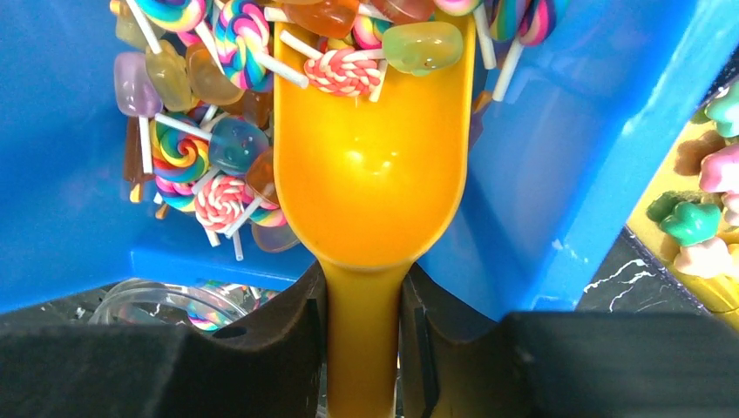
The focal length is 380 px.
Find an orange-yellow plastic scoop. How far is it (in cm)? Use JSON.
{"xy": [370, 157], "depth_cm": 12.7}
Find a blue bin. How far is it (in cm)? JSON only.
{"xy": [609, 84], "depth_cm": 7.0}
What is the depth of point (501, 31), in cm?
9.9
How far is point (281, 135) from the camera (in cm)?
11.2
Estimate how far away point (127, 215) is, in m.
0.146
